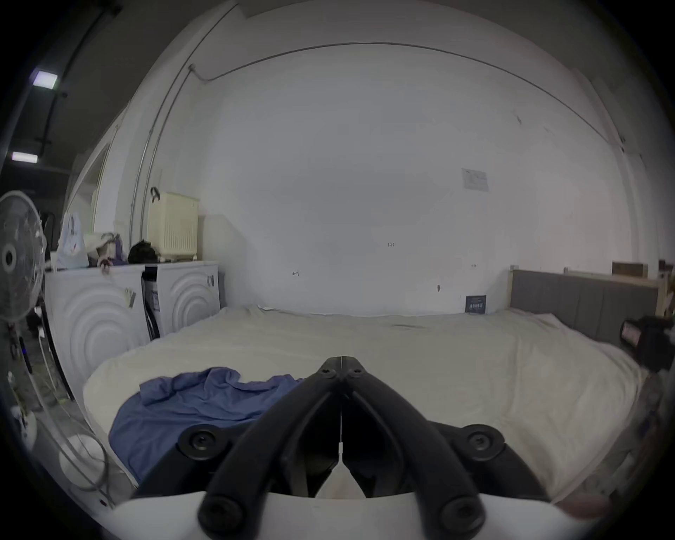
- Tell me which of the spot at (165,264) and the spot at (474,280) is more distant from the lens.
= spot at (474,280)
- How far into the scene is the spot at (348,233), counting from the camera in meters? No need to be exact. Number only.
= 1.3
- depth from camera for the spot at (478,396)
(in meters) No need to be exact. Number only.
= 0.4
- Any idea how far the spot at (175,217) is from the spot at (474,280) in meters? No need to be exact. Number only.
= 2.2
- Compute the depth of the spot at (419,224) in camera coordinates. (in meters) No need to be exact. Number only.
= 1.2
- distance from camera to the spot at (175,217) in meters? No need to be exact. Number only.
= 1.1
- The spot at (187,230) is less than 0.6 m from camera, true? Answer yes or no.
= no
